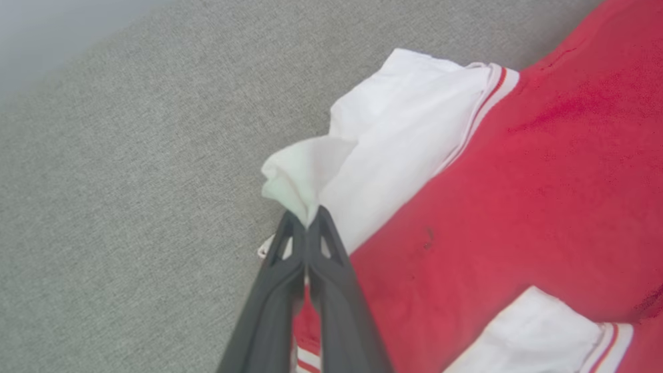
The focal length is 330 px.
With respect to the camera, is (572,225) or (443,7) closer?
(572,225)

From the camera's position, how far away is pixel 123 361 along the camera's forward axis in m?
0.186

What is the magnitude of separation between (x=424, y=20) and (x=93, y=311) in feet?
1.033

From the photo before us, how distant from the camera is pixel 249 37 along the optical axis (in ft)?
0.839

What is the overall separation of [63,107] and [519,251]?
347 millimetres

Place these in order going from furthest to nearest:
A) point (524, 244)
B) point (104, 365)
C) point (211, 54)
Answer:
point (211, 54), point (524, 244), point (104, 365)

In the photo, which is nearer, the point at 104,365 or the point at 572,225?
the point at 104,365

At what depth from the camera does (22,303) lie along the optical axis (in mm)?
193

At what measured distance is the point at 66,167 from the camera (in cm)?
22.1

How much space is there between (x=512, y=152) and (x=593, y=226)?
0.243 ft

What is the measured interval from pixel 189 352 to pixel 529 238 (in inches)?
8.99

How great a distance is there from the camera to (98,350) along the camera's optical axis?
0.613ft

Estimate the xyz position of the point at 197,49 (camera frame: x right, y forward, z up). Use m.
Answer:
(-0.106, 0.253, 0.108)

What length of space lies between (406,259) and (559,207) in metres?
0.115

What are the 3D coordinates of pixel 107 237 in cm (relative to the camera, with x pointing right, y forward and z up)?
(-14.7, 20.6, -3.4)

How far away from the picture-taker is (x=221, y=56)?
250mm

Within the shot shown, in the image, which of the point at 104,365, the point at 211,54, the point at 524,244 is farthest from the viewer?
the point at 211,54

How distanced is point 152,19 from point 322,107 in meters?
0.168

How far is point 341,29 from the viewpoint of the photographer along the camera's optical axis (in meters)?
0.258

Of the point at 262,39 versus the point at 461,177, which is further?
the point at 262,39

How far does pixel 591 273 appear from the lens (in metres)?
0.216

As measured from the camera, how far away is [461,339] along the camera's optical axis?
0.199 m

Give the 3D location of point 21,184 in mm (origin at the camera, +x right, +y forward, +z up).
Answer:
(-222, 217, 2)
